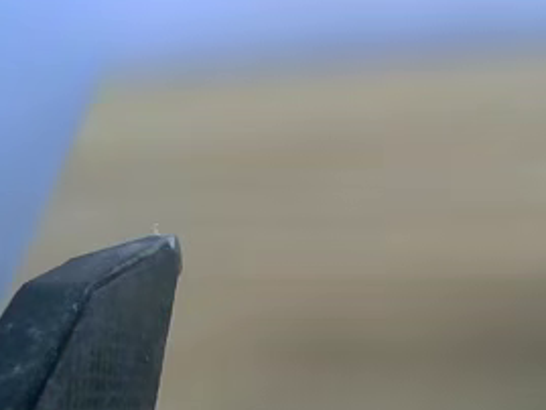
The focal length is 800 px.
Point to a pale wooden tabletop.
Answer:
[449,386]

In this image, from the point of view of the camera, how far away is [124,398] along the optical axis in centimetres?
8.1

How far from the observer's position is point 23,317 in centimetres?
7.6

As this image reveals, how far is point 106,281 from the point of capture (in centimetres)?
8.1

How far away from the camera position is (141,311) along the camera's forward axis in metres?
0.089

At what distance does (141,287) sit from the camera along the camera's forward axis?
90 mm
